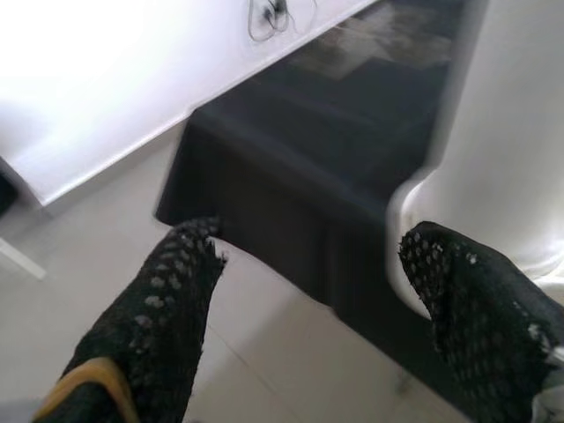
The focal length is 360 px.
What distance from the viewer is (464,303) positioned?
0.071 metres

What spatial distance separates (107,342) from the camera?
0.188 ft

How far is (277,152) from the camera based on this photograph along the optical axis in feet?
0.733

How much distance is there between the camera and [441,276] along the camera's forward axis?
7.8cm

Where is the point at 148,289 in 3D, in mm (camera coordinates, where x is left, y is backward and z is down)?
(26, -67, 16)

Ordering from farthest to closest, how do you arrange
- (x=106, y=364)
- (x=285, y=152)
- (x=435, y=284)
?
1. (x=285, y=152)
2. (x=435, y=284)
3. (x=106, y=364)

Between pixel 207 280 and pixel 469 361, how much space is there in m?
0.057

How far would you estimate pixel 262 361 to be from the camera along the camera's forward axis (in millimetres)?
806

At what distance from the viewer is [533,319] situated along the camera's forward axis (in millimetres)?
59

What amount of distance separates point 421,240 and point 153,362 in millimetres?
65

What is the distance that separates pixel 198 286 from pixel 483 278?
0.058 metres

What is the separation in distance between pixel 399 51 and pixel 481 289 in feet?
0.866

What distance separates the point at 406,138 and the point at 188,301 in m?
0.171

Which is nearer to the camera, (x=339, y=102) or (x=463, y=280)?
(x=463, y=280)

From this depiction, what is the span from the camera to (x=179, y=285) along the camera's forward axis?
0.071m

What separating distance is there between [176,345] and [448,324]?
55 mm

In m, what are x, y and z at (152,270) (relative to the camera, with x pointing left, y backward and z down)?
(0.027, -0.073, 0.013)

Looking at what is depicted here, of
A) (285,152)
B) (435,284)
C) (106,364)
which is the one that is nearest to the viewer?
(106,364)

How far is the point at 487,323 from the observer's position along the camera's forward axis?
0.065 metres

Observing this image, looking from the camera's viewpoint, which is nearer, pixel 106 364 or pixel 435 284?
pixel 106 364

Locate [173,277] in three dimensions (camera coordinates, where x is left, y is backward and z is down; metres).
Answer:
(0.022, -0.072, 0.014)

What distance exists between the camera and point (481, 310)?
67mm
